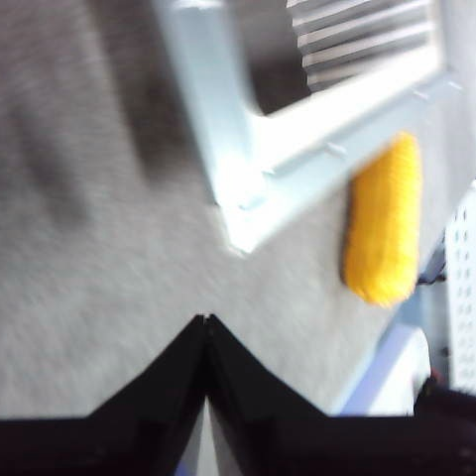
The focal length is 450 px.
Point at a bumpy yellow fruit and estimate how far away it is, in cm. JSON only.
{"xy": [381, 247], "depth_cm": 31.1}
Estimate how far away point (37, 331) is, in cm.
16.0
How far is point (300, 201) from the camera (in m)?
0.197
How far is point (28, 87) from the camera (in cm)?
15.3
